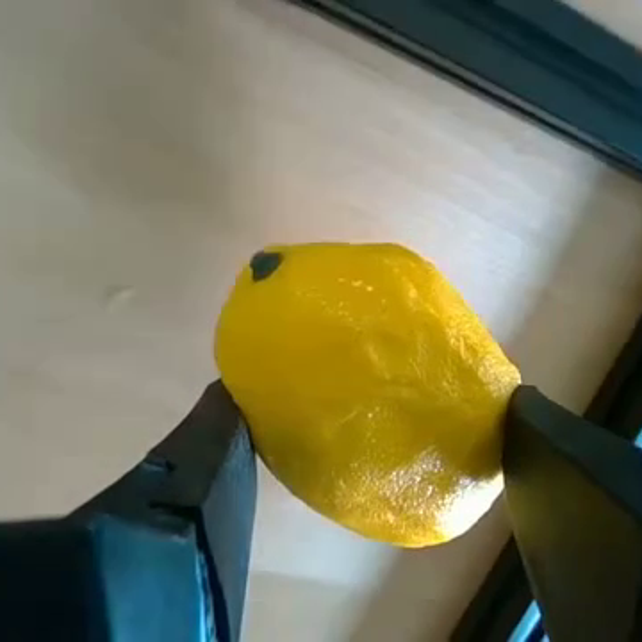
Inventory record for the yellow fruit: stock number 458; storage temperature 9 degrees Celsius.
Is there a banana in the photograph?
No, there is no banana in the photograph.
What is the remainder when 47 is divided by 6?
The remainder is 5.
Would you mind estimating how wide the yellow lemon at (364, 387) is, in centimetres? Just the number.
6
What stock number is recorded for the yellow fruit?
The recorded stock number is 458.
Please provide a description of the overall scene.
A shiny yellow lemon with a dark spot is held between two dark gripper fingers. Behind it is a pale, smooth surface crossed by soft shadows, with dark edges visible at the upper right and lower right.
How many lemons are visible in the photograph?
There is one lemon visible in the photograph.
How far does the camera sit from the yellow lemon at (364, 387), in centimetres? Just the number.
9
